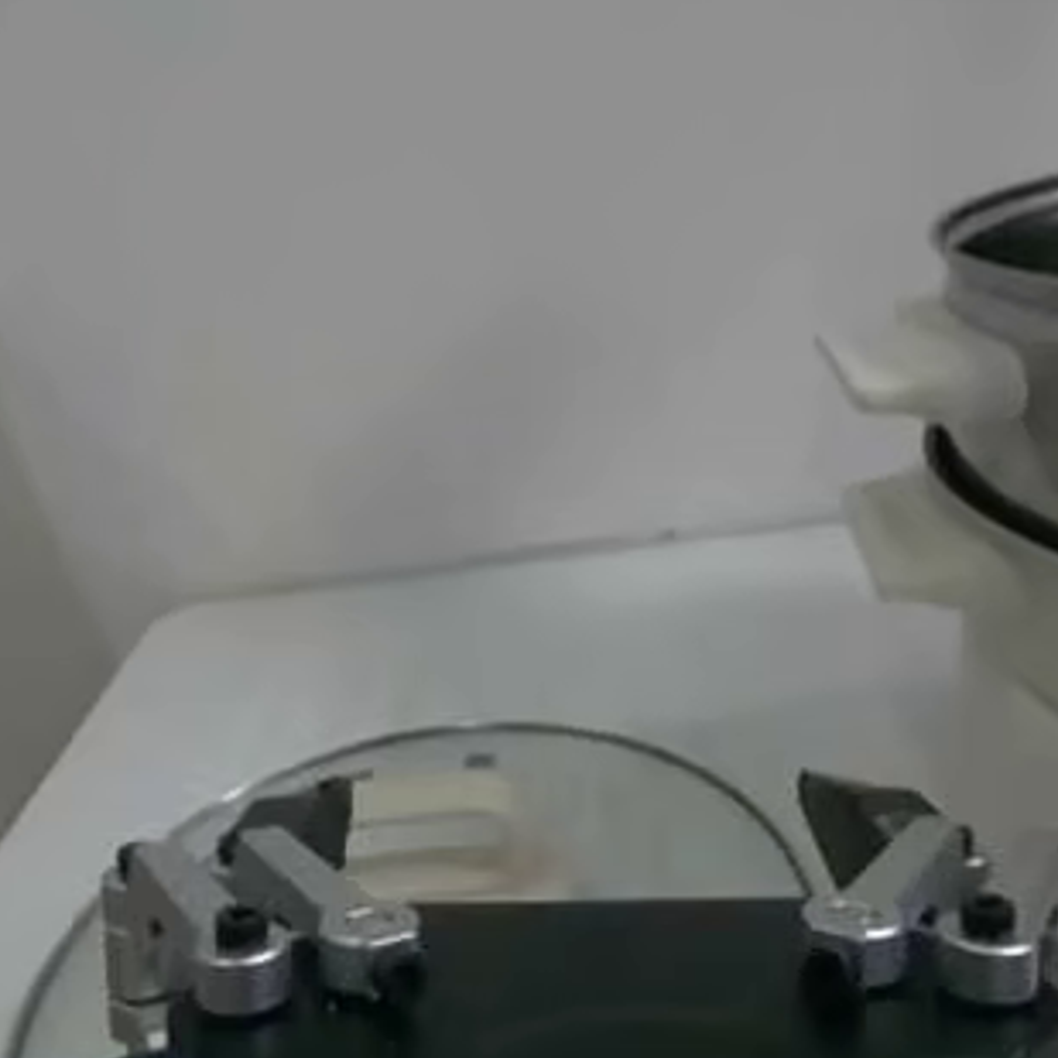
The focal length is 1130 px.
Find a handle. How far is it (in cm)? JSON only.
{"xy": [933, 368], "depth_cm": 31.6}
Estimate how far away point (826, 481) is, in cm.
70.0
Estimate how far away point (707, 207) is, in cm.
64.0
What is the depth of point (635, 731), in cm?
52.3
